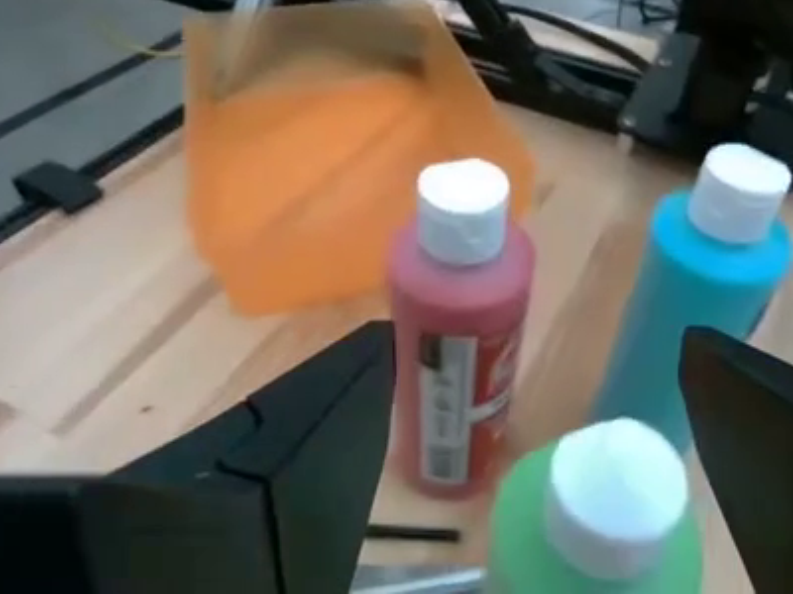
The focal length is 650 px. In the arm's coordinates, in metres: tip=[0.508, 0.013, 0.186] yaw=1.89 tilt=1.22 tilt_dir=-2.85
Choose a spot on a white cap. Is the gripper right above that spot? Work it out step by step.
White cap: at (619, 472)
Where the gripper would land: (510, 511)
Offset right in the picture ~ 0.019 m
Offset up in the picture ~ -0.003 m
Picture right, in the arm's axes = (cos(yaw), sin(yaw)) = (cos(1.89), sin(1.89)) = (-0.314, 0.949)
Picture up, in the arm's axes = (-sin(yaw), cos(yaw)) = (-0.949, -0.314)
Move = offset right * picture right + offset up * picture up = 0.019 * (-0.314, 0.949) + (-0.003) * (-0.949, -0.314) = (-0.003, 0.019) m
New position = tip + move = (0.508, 0.013) + (-0.003, 0.019) = (0.505, 0.032) m
Length of the move = sqrt((-0.003)**2 + 0.019**2) = 0.019 m
Lined up (within 0.02 m)? 0.019 < 0.02, so yes
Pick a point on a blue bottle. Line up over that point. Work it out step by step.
Blue bottle: at (720, 244)
Where the gripper would land: (510, 511)
Offset right in the picture ~ 0.073 m
Offset up in the picture ~ 0.094 m
Picture right, in the arm's axes = (cos(yaw), sin(yaw)) = (cos(1.89), sin(1.89)) = (-0.314, 0.949)
Picture up, in the arm's axes = (-sin(yaw), cos(yaw)) = (-0.949, -0.314)
Move = offset right * picture right + offset up * picture up = 0.073 * (-0.314, 0.949) + 0.094 * (-0.949, -0.314) = (-0.112, 0.040) m
New position = tip + move = (0.508, 0.013) + (-0.112, 0.040) = (0.396, 0.053) m
Length of the move = sqrt((-0.112)**2 + 0.040**2) = 0.119 m
Lined up already (within 0.02 m)? 0.119 >= 0.02, so no
